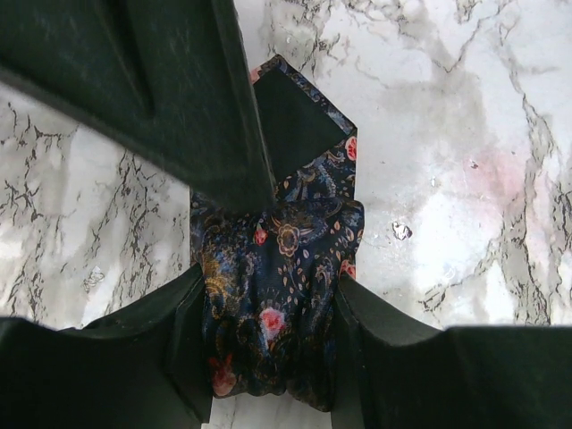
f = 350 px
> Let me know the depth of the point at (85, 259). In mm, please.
158
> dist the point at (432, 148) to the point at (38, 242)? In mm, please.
191
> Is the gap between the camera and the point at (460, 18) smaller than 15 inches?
yes
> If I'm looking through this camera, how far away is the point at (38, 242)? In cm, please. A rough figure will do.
16
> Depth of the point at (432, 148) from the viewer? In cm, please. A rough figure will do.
17
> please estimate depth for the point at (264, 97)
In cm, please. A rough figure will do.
17
